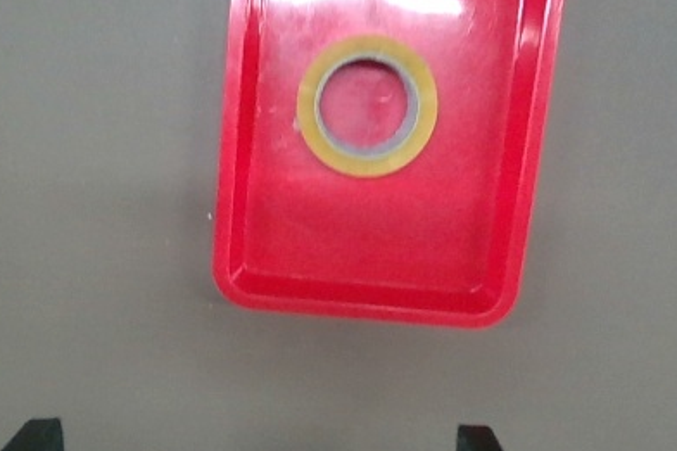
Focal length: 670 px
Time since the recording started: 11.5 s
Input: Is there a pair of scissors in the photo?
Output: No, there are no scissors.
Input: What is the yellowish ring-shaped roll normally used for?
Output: It is tape, normally used for sticking things together or sealing packages.
Input: Along the approach vector, what's the offset from the TCP to the tray at (273, 247) in cm?
Output: 43.5 cm
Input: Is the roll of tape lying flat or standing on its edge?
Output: The roll of tape is lying flat.
Input: If the jaws kept going straight ahead, would they pass within 2 cm of the tray at (273, 247)? Write 1 for yes and 0 for no.
Output: 0
Input: What is the lateral distance, with direction, from the gripper tips to the roll at (366, 106) in cm?
Output: 6.4 cm right
Input: Compute the depth of the roll at (366, 106) in camera coordinates. Use cm.
Output: 57.6 cm
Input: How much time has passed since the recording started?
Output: 11.5 seconds have passed since the recording started.
